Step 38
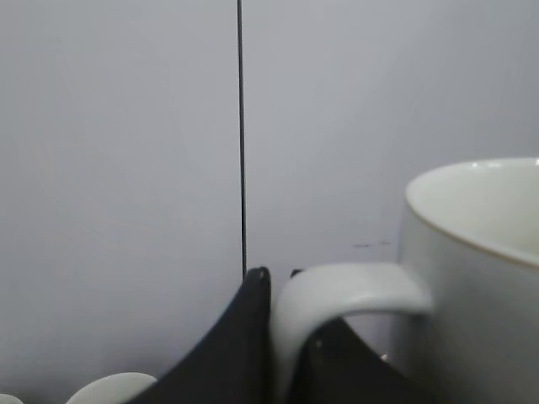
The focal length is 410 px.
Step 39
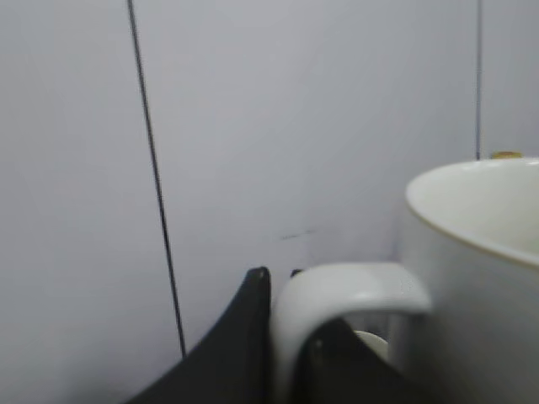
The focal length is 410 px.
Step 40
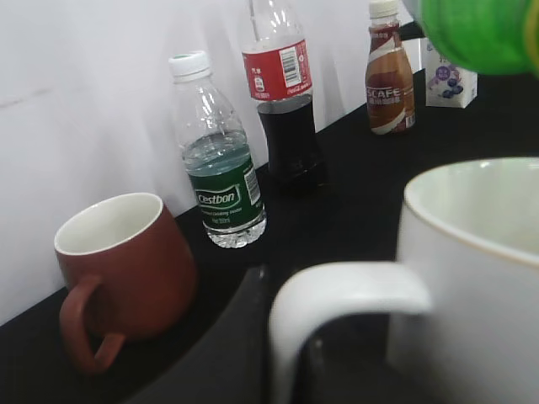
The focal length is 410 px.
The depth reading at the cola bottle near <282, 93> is thirty-five centimetres.
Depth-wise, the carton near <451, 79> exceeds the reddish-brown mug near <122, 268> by twenty-five centimetres.
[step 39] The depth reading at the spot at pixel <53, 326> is thirty-six centimetres.
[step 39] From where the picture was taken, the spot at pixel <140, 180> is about thirty-eight centimetres away.
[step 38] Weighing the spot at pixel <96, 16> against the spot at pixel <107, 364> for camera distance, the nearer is the spot at pixel <96, 16>.
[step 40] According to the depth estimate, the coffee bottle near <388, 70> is forty-five centimetres from the camera.
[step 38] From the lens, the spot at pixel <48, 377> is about thirty-eight centimetres away.
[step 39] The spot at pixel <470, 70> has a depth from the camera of fifty-seven centimetres.
